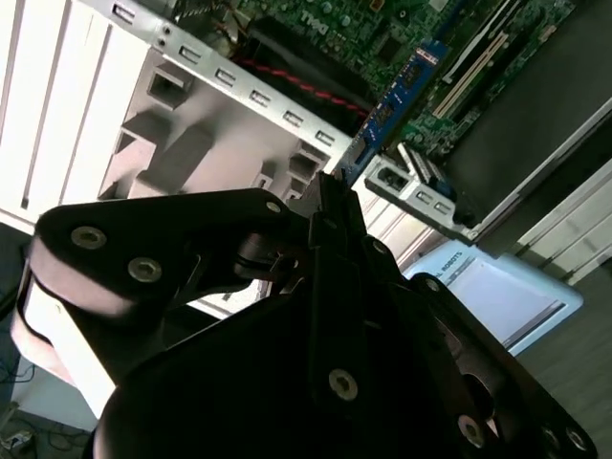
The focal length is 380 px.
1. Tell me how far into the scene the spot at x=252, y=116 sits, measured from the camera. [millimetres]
389 mm
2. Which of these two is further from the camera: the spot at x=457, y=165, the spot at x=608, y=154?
the spot at x=457, y=165
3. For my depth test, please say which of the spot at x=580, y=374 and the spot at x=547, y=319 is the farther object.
the spot at x=580, y=374
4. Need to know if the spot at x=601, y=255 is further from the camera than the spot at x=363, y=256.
yes
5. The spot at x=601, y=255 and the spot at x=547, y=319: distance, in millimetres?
103 mm
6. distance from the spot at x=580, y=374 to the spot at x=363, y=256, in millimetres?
2368 mm
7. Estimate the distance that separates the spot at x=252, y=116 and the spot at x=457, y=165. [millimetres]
210 mm
